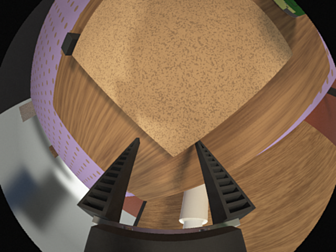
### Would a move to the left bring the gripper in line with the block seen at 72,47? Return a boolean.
true

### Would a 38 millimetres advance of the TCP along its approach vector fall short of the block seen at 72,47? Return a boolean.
false

